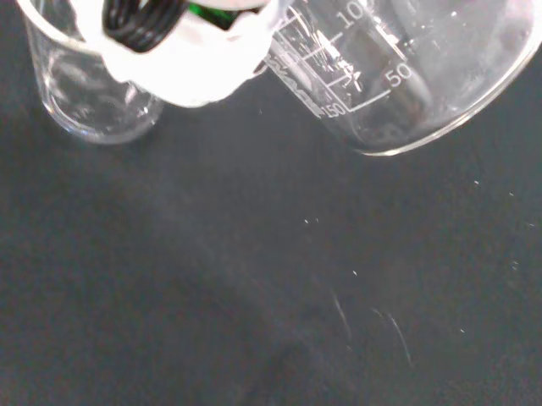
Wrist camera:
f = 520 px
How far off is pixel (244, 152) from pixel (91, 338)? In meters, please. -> roughly 0.129 m
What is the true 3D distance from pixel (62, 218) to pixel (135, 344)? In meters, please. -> Straight line: 0.072 m.
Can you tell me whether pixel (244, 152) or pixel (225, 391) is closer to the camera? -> It's pixel (225, 391).
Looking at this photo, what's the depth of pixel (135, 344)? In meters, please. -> Roughly 0.254 m.
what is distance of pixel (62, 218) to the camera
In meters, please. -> Estimated at 0.259 m.
